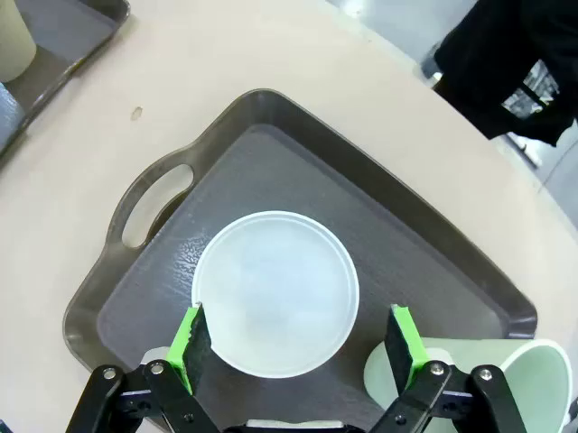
Input: I'd like the distance from the camera to pixel <156, 71>. Measure in inches. Answer in a sentence.
Output: From the lens, pixel <156, 71> is about 11.6 inches away.
Input: Determine whether pixel <464, 133> is located at a distance greater than 32 inches from the camera. Yes or no?
Output: No
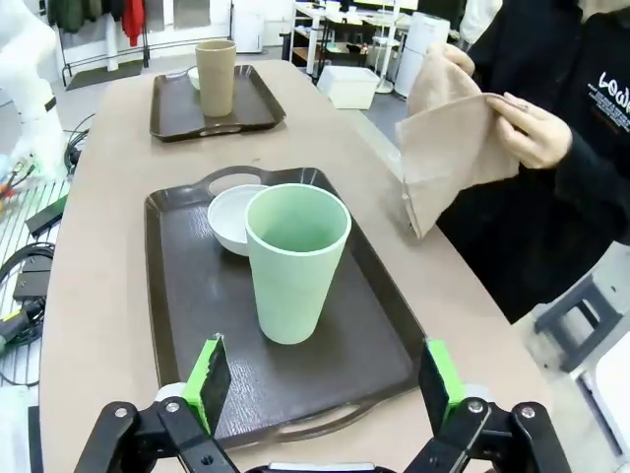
Input: I'd like the distance from the camera to pixel <397, 225>. Measure in inches. Answer in a sentence.
Output: From the lens, pixel <397, 225> is about 21.6 inches away.
Input: Determine whether pixel <190, 370> is located at a distance greater than 6 inches from the camera. Yes or no?
Output: Yes
